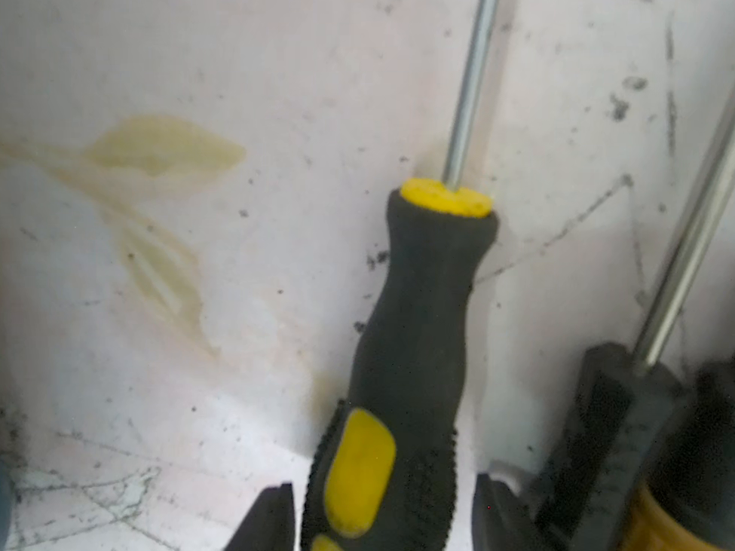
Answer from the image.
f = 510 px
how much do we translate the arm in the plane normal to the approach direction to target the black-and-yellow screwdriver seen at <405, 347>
4 millimeters right; 37 millimeters up.
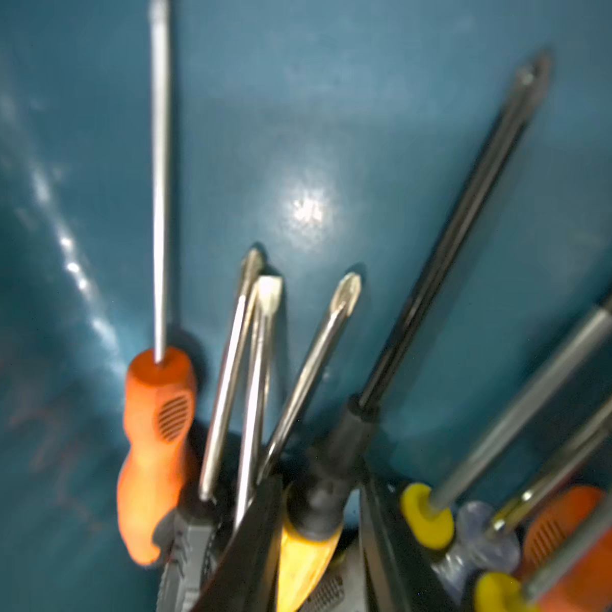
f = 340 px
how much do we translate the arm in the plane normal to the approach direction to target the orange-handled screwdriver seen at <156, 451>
46 millimeters left; 8 millimeters up.
